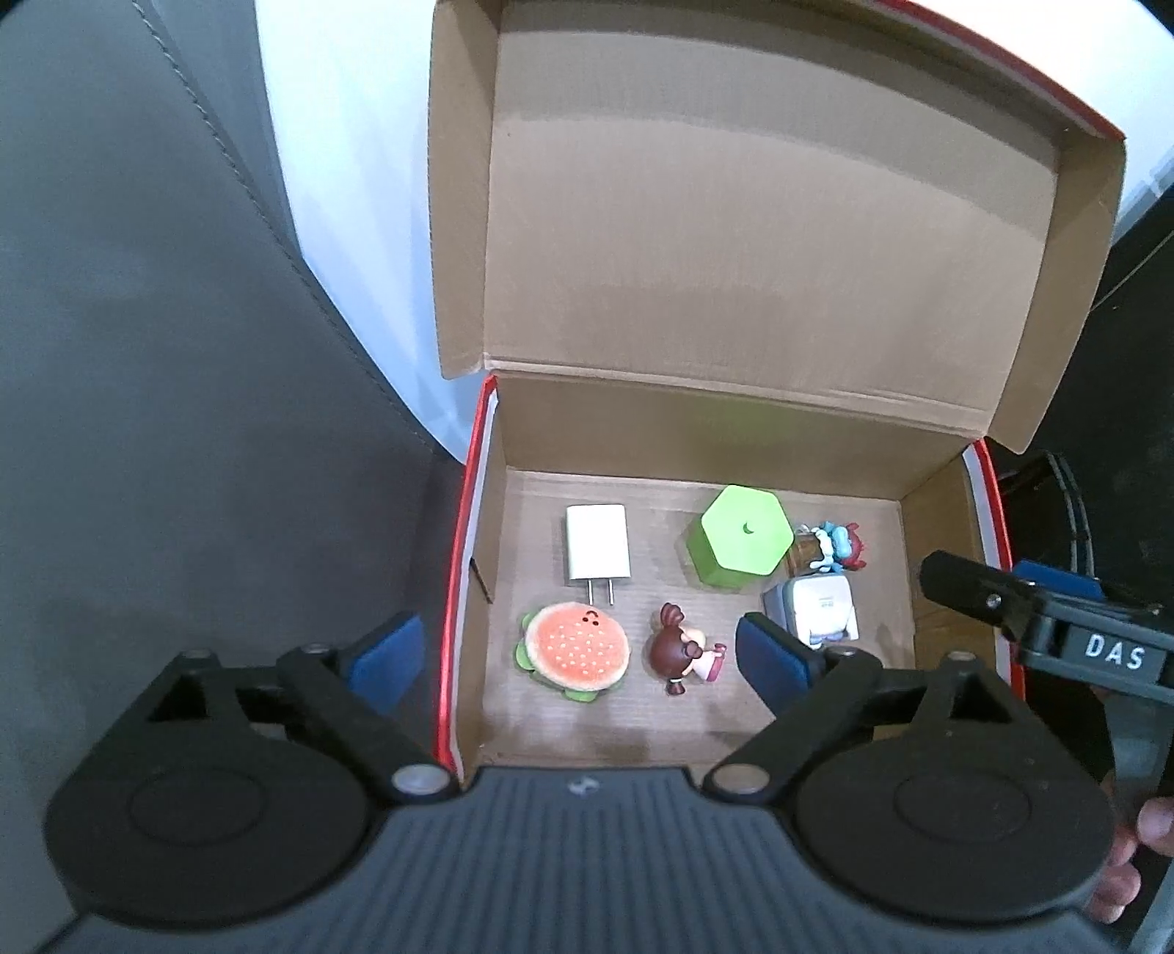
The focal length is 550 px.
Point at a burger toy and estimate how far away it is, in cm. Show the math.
Pixel: (572, 647)
Edge pixels: (550, 684), (596, 610)
Apparent size = √((596 - 550)² + (684 - 610)²) = 87 px
Physical size ≈ 5.1 cm
Distance from the camera = focal length × physical size / apparent size = 550 × 5.1 / 87 = 32.2 cm
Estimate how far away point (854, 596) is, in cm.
35.6
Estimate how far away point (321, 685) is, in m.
0.084
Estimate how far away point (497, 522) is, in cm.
32.8
